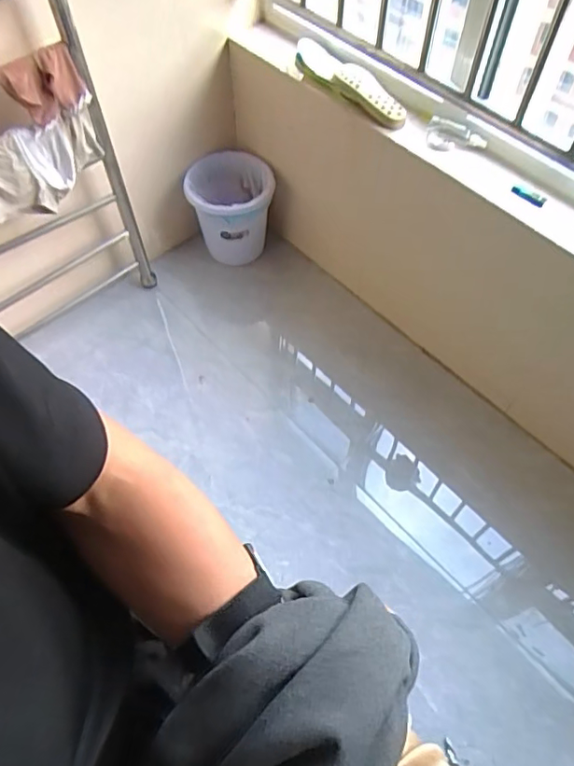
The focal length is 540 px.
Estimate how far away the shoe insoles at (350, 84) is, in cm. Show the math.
Edges: (296, 48), (406, 118)
Actual span ≈ 33.3 cm
Span in the image = √((406 − 296)² + (118 − 48)²) = 130 px
Depth = focal length × actual span ÷ span in the image = 540 × 33.3 ÷ 130 = 138.3 cm
